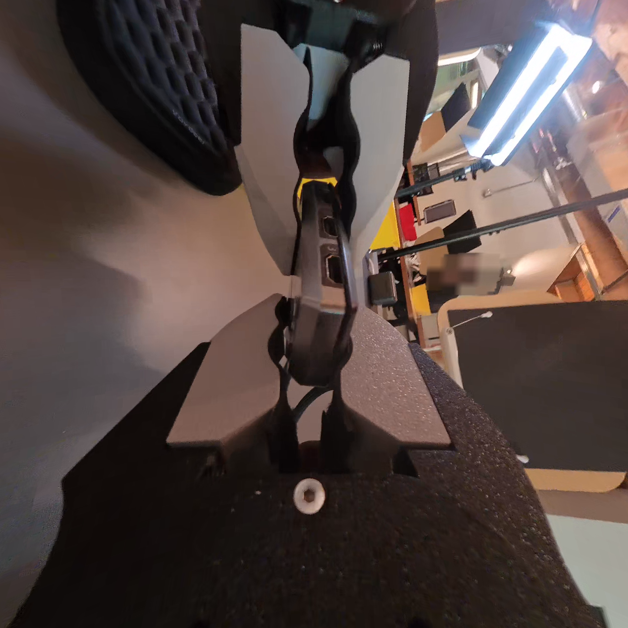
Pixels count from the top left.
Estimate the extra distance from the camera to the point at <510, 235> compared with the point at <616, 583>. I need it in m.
~1.58 metres

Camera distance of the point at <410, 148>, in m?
~0.12 metres

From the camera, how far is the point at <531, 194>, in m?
~4.58 metres

